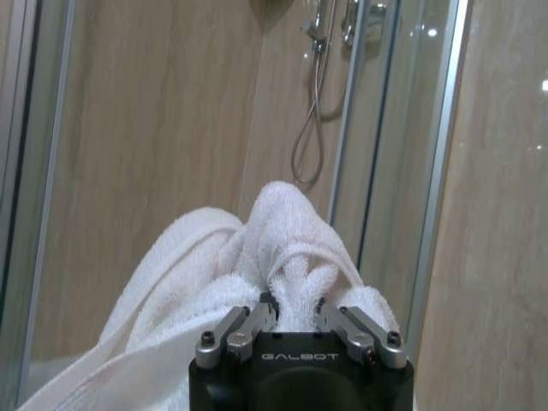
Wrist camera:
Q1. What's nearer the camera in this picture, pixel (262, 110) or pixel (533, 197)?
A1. pixel (533, 197)

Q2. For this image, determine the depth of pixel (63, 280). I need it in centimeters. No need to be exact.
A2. 83

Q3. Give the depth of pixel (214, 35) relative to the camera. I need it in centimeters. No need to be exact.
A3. 113

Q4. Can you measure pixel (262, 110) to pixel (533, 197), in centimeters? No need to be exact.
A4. 96

